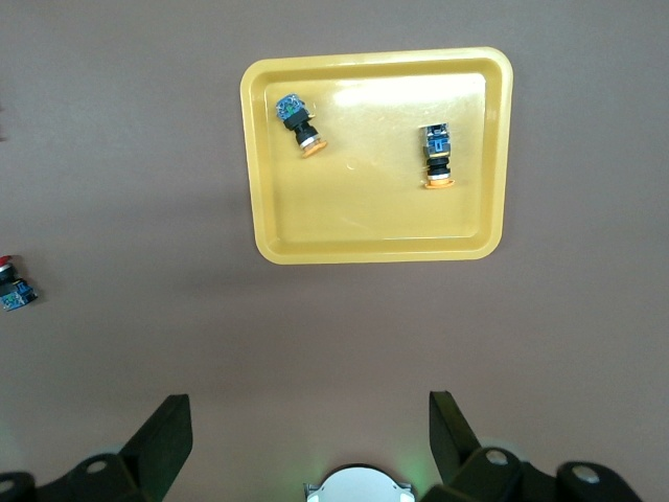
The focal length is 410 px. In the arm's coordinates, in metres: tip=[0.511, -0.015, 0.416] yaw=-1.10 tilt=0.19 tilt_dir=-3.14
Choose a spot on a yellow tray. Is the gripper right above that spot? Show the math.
Yellow tray: at (351, 203)
Spot straight below the gripper: (350, 211)
Offset right in the image ≈ 0.001 m
Offset up in the image ≈ 0.012 m
Image right, in the arm's axes = (cos(yaw), sin(yaw)) = (cos(-1.10), sin(-1.10)) = (0.454, -0.891)
Image up, in the arm's axes = (-sin(yaw), cos(yaw)) = (0.891, 0.454)
Move = offset right × image right + offset up × image up = 0.001 × (0.454, -0.891) + 0.012 × (0.891, 0.454) = (0.011, 0.005) m
Goal = tip + move = (0.511, -0.015) + (0.011, 0.005) = (0.522, -0.010) m
Distance to move = √(0.011² + 0.005²) = 0.012 m
Lined up (within 0.02 m)? 0.012 < 0.02, so yes
